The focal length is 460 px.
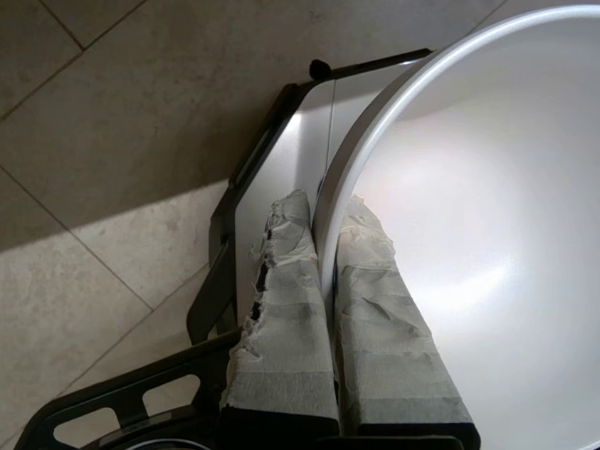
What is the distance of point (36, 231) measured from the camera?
2.029ft

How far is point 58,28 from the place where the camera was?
579 mm

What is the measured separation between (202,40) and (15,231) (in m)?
0.365

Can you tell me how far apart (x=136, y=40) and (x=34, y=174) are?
8.83 inches

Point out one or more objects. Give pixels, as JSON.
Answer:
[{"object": "dish", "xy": [538, 224]}]

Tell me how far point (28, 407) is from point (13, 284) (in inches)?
7.66

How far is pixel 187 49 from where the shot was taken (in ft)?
2.087

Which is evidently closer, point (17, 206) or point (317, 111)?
point (317, 111)

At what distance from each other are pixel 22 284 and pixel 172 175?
0.849ft

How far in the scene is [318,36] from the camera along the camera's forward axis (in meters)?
0.693

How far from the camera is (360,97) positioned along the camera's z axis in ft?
1.563

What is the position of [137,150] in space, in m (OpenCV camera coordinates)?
(-0.229, -0.104, 0.641)

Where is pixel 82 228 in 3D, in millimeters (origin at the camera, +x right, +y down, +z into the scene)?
(-307, 5, 637)

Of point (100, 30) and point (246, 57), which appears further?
point (246, 57)

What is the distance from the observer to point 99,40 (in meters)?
0.597

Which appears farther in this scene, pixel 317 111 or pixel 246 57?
pixel 246 57

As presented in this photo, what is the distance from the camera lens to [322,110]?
46.5 centimetres

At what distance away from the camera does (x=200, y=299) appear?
496mm
